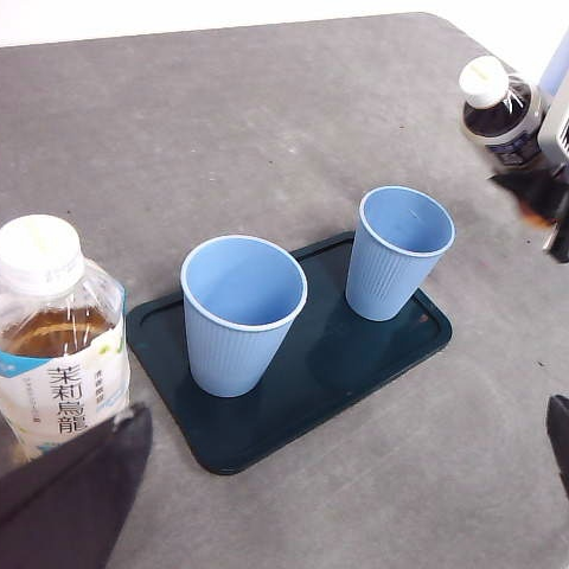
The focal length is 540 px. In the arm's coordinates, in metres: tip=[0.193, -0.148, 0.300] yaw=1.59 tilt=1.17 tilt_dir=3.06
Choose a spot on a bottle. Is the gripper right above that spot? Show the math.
Bottle: pixel (46, 317)
Where the gripper would land: below the picture
Gap right in the picture ≈ -0.111 m
Gap up in the picture ≈ 0.087 m
Picture right, in the arm's axes = (cos(yaw), sin(yaw)) = (cos(1.59), sin(1.59)) = (-0.019, 1.000)
Picture up, in the arm's axes = (-sin(yaw), cos(yaw)) = (-1.000, -0.019)
Move = gap right × picture right + gap up × picture up = -0.111 × (-0.019, 1.000) + 0.087 × (-1.000, -0.019) = (-0.085, -0.113) m
Goal = tip + move = (0.193, -0.148) + (-0.085, -0.113) = (0.108, -0.261) m
Length of the move = √((-0.085)² + (-0.113)²) = 0.141 m
Lined up (within 0.02 m)? 0.141 ≥ 0.02, so no
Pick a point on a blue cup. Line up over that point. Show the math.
Blue cup: pixel (243, 285)
Where the gripper would land: below the picture
Gap right in the picture ≈ -0.041 m
Gap up in the picture ≈ 0.225 m
Picture right, in the arm's axes = (cos(yaw), sin(yaw)) = (cos(1.59), sin(1.59)) = (-0.019, 1.000)
Picture up, in the arm's axes = (-sin(yaw), cos(yaw)) = (-1.000, -0.019)
Move = gap right × picture right + gap up × picture up = -0.041 × (-0.019, 1.000) + 0.225 × (-1.000, -0.019) = (-0.224, -0.045) m
Goal = tip + move = (0.193, -0.148) + (-0.224, -0.045) = (-0.031, -0.193) m
Length of the move = √((-0.224)² + (-0.045)²) = 0.228 m
Lined up before the move (within 0.02 m)? 0.228 ≥ 0.02, so no
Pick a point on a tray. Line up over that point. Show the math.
Tray: pixel (336, 356)
Where the gripper would land: below the picture
Gap right in the picture ≈ 0.045 m
Gap up in the picture ≈ 0.227 m
Picture right, in the arm's axes = (cos(yaw), sin(yaw)) = (cos(1.59), sin(1.59)) = (-0.019, 1.000)
Picture up, in the arm's axes = (-sin(yaw), cos(yaw)) = (-1.000, -0.019)
Move = gap right × picture right + gap up × picture up = 0.045 × (-0.019, 1.000) + 0.227 × (-1.000, -0.019) = (-0.228, 0.041) m
Goal = tip + move = (0.193, -0.148) + (-0.228, 0.041) = (-0.035, -0.107) m
Length of the move = √((-0.228)² + 0.041²) = 0.232 m
Lined up before the move (within 0.02 m)? 0.232 ≥ 0.02, so no
